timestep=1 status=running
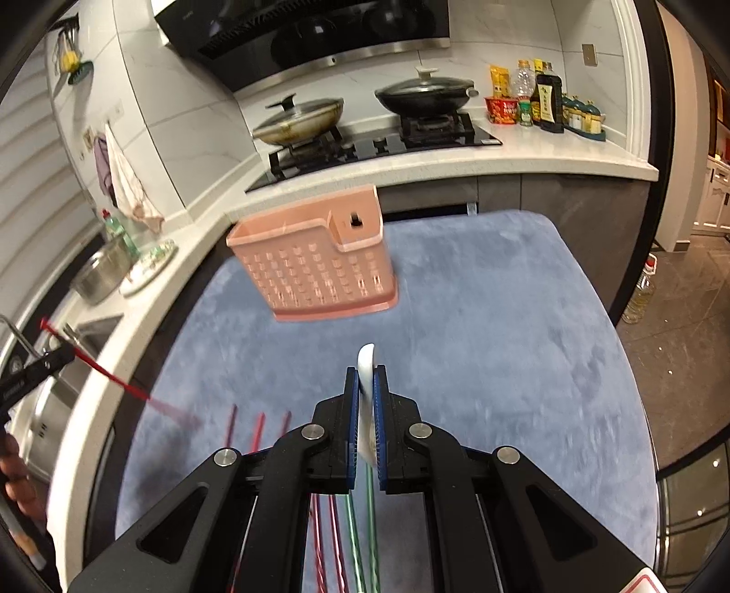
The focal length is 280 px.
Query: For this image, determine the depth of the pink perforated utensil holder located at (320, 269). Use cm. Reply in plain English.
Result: It's 32.6 centimetres away.
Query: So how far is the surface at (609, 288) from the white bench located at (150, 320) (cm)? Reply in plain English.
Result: Close to 138.9 centimetres.
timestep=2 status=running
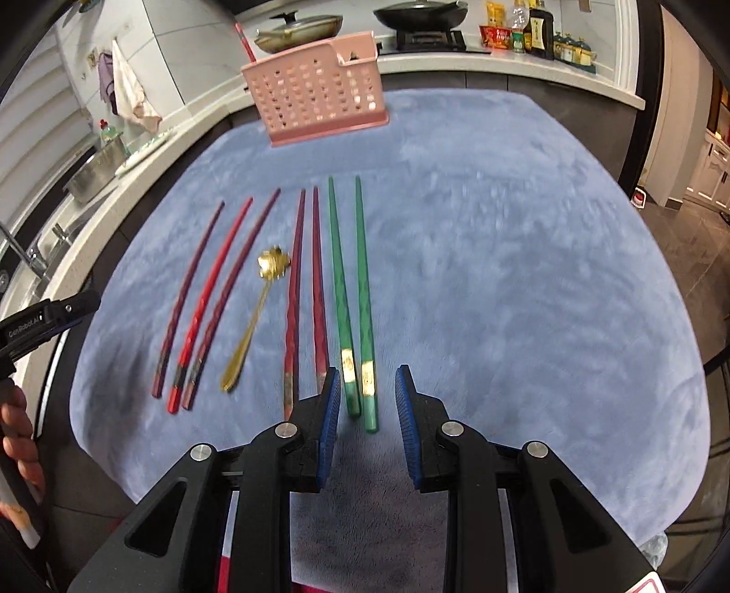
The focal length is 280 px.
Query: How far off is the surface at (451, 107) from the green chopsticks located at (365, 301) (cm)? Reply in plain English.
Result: Approximately 38.1 centimetres.
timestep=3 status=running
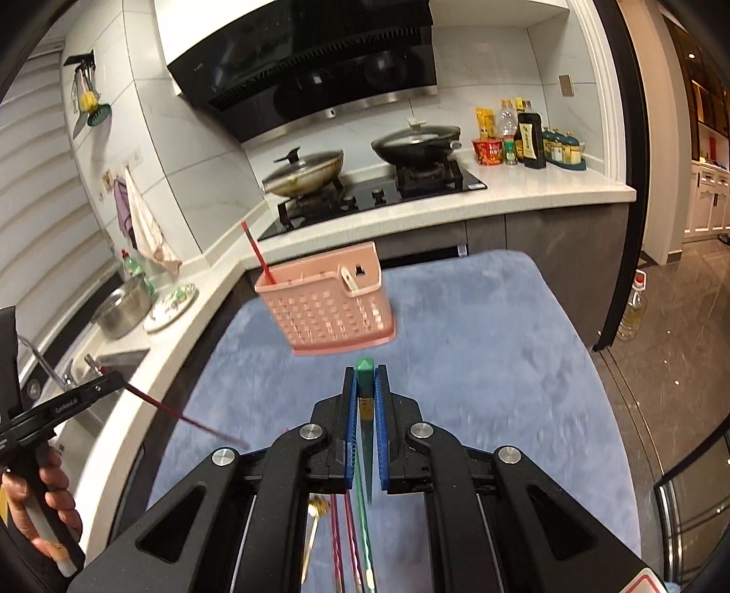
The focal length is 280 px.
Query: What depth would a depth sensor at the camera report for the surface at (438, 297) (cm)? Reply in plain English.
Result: Around 49.5 centimetres.
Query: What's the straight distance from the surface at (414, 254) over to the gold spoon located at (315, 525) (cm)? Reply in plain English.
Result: 69.1 centimetres
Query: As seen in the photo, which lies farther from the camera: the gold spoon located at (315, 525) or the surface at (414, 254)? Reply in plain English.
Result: That would be the surface at (414, 254).
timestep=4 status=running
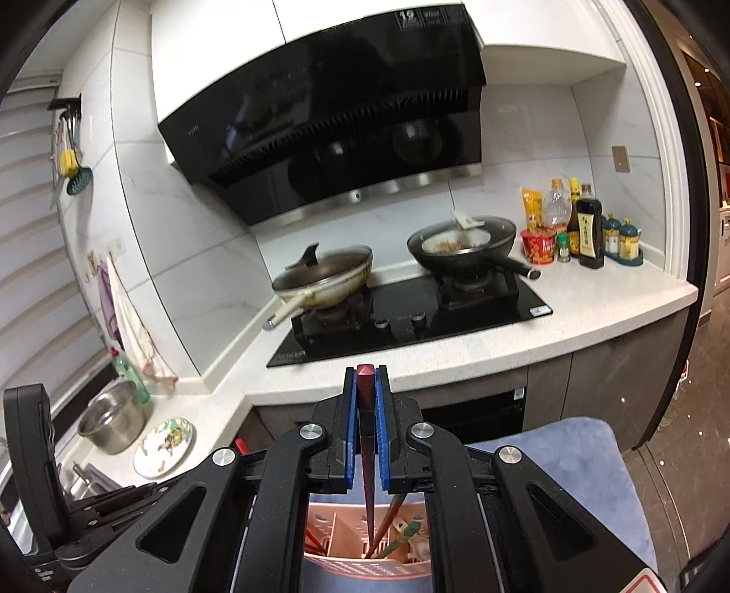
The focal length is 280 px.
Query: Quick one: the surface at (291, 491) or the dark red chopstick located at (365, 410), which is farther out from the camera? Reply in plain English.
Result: I think the dark red chopstick located at (365, 410).
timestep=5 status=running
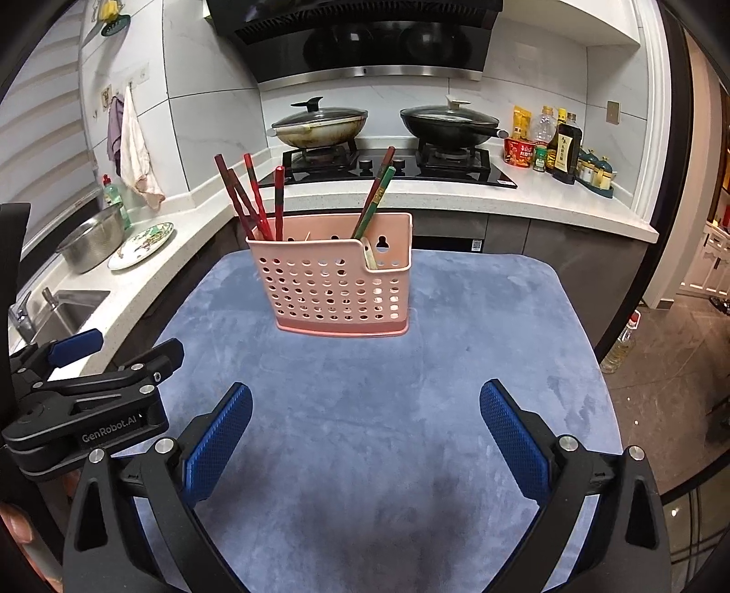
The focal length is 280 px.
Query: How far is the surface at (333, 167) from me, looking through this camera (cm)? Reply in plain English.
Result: 79.5 centimetres from the camera.
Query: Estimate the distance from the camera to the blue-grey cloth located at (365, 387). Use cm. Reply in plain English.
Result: Looks like 31.4 centimetres.
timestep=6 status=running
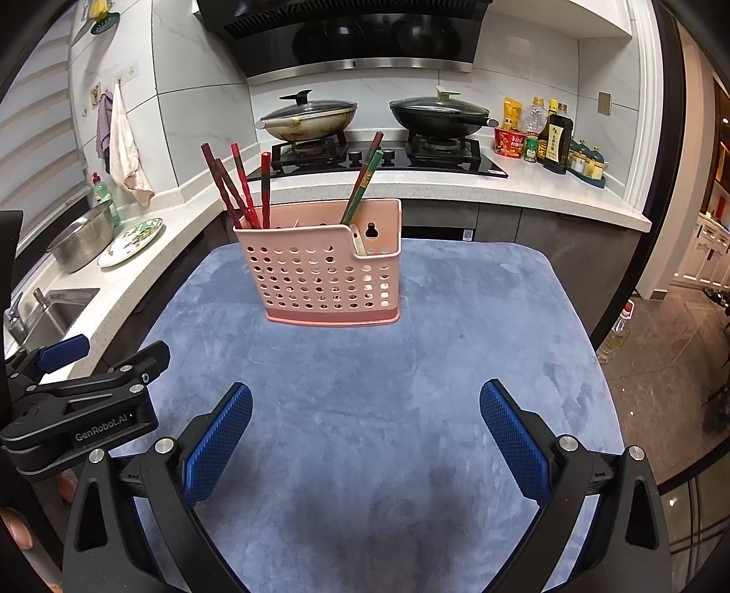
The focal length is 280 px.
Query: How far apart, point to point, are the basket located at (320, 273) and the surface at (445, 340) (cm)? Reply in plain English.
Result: Somewhere around 16.9 centimetres.
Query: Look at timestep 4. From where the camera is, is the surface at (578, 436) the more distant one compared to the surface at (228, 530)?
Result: Yes.
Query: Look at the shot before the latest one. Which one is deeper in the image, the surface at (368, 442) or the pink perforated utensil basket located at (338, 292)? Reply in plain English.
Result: The pink perforated utensil basket located at (338, 292).
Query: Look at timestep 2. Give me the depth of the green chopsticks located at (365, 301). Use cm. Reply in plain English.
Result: Looks like 18.5 centimetres.
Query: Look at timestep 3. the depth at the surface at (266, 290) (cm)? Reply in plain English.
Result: About 39.5 centimetres.
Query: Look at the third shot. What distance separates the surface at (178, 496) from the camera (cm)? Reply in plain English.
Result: The camera is 4.3 centimetres from the surface at (178, 496).
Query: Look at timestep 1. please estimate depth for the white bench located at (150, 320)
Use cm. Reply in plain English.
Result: Roughly 43.6 centimetres from the viewpoint.
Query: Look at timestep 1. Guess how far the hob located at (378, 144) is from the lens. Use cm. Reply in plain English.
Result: Looks like 67.9 centimetres.
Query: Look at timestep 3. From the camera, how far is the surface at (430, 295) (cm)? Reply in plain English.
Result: Estimated at 50.7 centimetres.
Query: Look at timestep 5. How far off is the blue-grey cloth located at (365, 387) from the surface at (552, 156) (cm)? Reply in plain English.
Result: 105.8 centimetres or so.
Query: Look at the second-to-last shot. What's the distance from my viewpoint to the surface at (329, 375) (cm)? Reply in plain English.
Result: The depth is 32.9 centimetres.
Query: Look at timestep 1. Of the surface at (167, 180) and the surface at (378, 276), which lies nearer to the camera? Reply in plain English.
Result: The surface at (378, 276), I think.
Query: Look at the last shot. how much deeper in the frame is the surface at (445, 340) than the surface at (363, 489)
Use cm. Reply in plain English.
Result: It's 11.8 centimetres deeper.
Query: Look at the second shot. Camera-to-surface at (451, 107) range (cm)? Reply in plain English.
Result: 35.3 centimetres.
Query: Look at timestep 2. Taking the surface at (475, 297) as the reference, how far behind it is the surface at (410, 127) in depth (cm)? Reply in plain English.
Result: Around 15.2 centimetres deeper.
